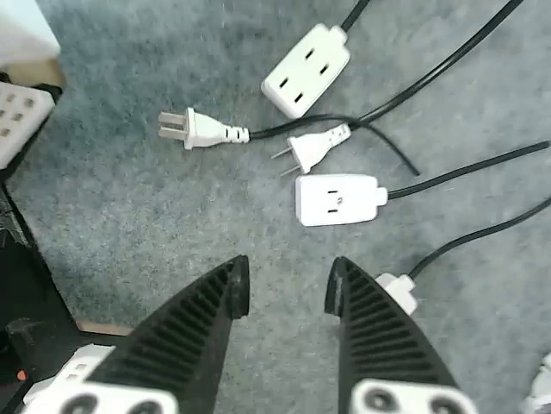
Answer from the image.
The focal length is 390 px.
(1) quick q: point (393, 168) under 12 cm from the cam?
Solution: No.
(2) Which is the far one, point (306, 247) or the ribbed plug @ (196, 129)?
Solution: Point (306, 247) is farther.
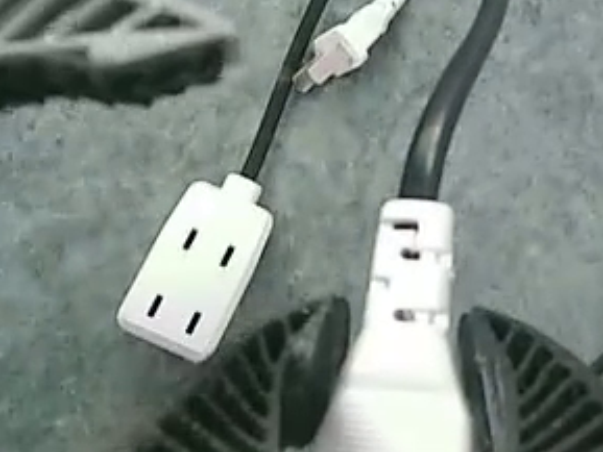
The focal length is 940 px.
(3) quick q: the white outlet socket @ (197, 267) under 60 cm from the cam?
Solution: Yes.
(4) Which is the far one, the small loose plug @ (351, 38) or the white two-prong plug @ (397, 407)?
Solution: The small loose plug is farther.
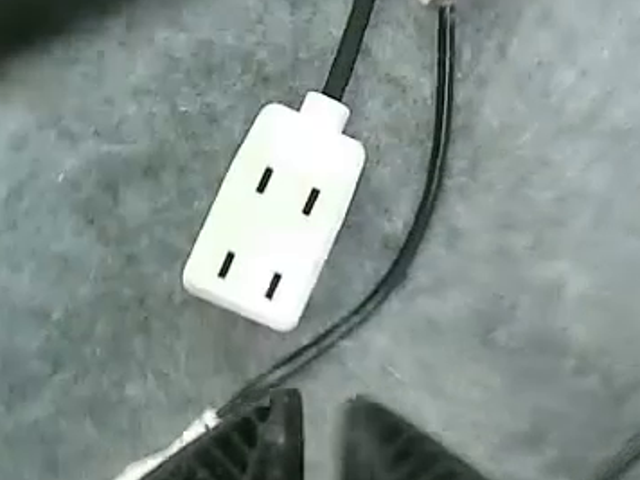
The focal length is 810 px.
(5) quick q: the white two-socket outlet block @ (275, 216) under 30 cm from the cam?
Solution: Yes.
